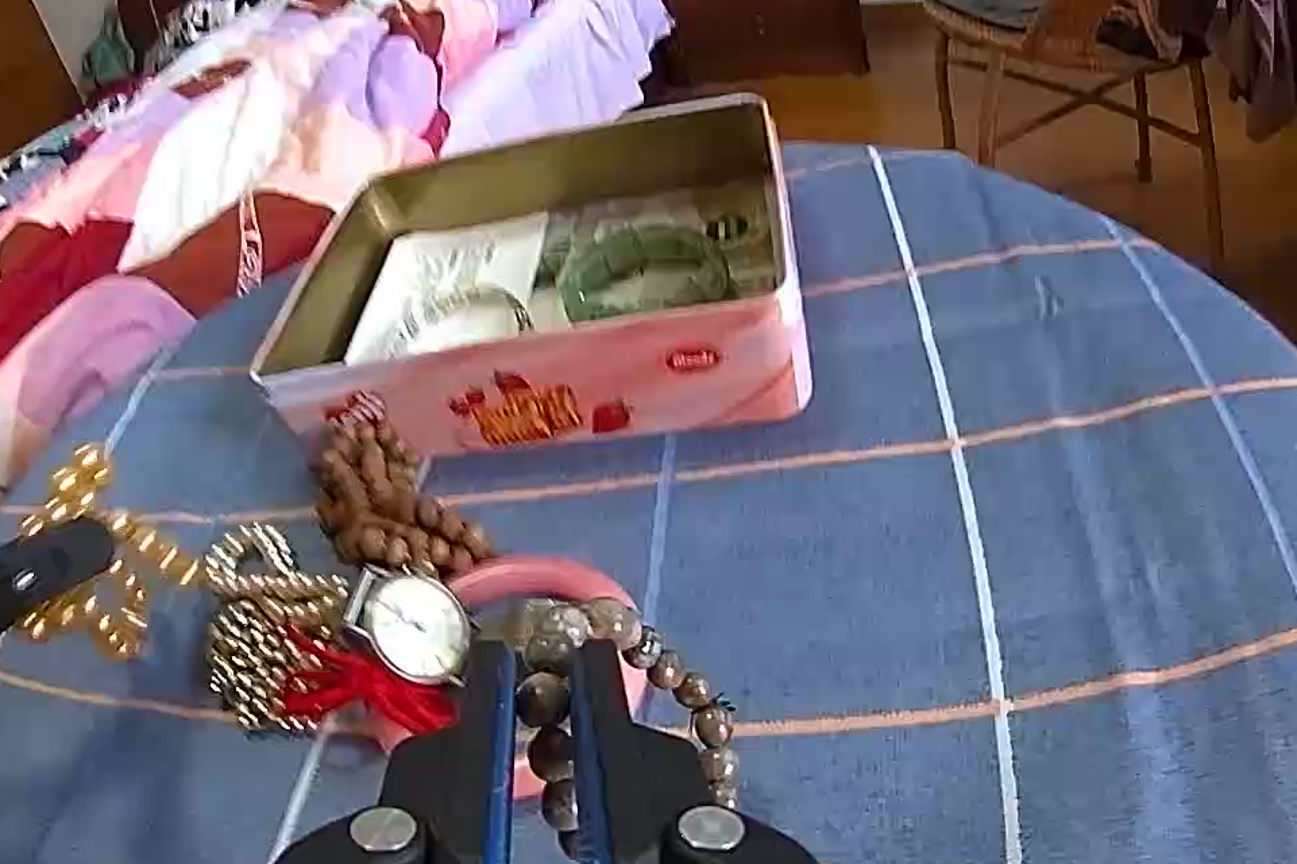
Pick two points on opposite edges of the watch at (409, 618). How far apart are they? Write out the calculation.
True size ≈ 2.7 cm
Opposite edges: (393, 671), (422, 576)
Size in the image = √((422 - 393)² + (671 - 576)²) = 99 px
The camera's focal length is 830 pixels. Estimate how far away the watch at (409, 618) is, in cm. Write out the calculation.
Depth = focal length · true size / size in the image = 830 · 2.7 / 99 = 22.6 cm
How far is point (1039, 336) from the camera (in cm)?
24.1
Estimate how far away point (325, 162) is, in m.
0.807
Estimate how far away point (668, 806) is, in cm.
7.8
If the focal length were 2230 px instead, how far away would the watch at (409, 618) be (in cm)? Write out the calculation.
Depth = focal length · true size / size in the image = 2230 · 2.7 / 99 = 60.8 cm
